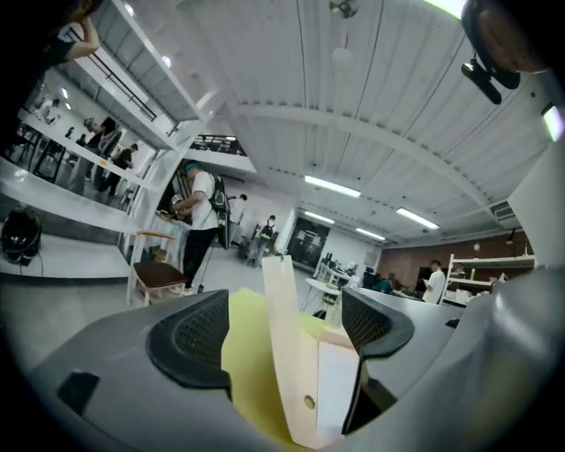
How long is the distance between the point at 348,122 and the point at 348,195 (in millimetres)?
2366

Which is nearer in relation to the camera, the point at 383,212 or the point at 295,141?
the point at 295,141

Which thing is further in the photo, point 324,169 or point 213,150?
point 213,150

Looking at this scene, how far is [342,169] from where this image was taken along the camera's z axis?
8.881ft

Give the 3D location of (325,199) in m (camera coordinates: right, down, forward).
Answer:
(1.301, -0.895, 4.483)

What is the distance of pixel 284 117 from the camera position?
1.72 metres

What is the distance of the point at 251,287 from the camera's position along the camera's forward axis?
2.57 m

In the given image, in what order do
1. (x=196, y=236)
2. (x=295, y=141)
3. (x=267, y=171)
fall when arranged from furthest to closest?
(x=267, y=171) > (x=295, y=141) > (x=196, y=236)

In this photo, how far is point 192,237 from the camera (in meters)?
1.25

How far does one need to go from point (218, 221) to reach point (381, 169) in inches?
113.85

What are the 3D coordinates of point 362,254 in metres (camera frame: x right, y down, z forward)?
(3.443, 1.380, 5.628)

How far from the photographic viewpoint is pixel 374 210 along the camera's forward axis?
374.9cm

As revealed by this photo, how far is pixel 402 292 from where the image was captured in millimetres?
3385

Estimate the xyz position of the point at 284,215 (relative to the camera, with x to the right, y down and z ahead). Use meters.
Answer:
(-0.109, -0.331, 4.854)

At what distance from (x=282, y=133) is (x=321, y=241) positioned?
185.83 inches

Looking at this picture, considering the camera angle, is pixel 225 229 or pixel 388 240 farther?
pixel 388 240

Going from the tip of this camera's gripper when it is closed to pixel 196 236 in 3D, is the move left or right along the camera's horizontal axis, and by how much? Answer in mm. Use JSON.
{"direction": "left", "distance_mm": 979}

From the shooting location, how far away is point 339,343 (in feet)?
0.98

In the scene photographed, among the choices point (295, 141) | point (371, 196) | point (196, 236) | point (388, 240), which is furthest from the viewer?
point (388, 240)

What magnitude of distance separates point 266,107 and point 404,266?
6.47 metres

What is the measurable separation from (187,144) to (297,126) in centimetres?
178.9

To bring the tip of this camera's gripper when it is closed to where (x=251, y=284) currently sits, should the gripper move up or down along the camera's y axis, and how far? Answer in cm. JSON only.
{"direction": "down", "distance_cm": 124.2}

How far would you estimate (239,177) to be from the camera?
4.93m

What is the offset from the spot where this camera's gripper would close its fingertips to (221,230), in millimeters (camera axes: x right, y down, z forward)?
(-729, 12, 1248)

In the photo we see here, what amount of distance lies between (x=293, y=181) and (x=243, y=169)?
1692 millimetres

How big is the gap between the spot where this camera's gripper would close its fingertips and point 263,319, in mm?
393

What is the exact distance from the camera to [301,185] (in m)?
4.22
